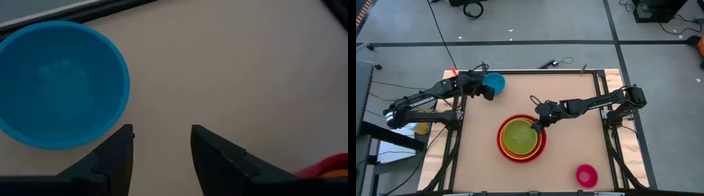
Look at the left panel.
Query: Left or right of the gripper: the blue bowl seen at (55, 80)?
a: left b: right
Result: a
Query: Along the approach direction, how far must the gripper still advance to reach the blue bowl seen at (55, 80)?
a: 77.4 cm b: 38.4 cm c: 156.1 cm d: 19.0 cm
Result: d
